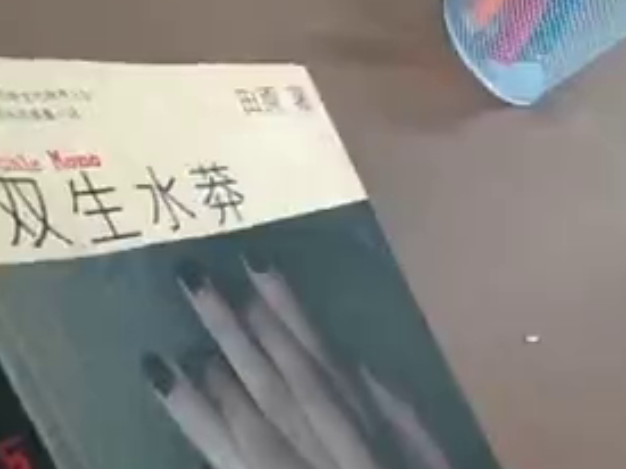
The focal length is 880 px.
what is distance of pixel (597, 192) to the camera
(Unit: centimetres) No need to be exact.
53 centimetres
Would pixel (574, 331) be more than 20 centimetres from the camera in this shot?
yes
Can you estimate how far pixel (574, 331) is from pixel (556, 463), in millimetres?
82 millimetres
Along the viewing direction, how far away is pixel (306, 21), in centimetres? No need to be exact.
41 centimetres
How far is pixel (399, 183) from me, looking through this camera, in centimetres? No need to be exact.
40 centimetres
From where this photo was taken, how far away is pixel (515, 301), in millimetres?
421 millimetres
